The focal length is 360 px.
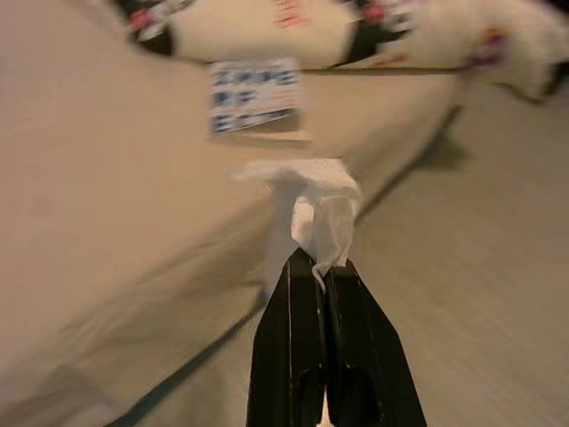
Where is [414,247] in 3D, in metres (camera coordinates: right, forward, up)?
(0.317, 0.880, -0.094)

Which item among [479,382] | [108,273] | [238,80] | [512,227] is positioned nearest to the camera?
[108,273]

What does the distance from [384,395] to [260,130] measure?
0.501 metres

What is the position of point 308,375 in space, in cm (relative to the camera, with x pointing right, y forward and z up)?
(0.5, 6.6, -3.0)

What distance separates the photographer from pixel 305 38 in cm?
60.4

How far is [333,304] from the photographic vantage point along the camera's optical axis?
7.8cm

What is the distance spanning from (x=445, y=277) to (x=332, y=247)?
0.856 metres

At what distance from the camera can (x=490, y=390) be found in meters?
0.763

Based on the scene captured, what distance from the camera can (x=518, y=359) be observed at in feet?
2.588

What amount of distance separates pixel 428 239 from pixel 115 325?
730 mm

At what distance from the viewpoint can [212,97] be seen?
0.573m

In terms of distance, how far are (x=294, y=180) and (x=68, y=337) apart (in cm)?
39.4

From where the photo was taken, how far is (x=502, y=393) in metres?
0.763

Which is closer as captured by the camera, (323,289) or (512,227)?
(323,289)

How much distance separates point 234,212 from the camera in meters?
0.477

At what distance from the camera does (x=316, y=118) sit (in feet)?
1.830

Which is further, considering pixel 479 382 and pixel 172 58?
pixel 479 382

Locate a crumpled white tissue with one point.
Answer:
(311, 208)
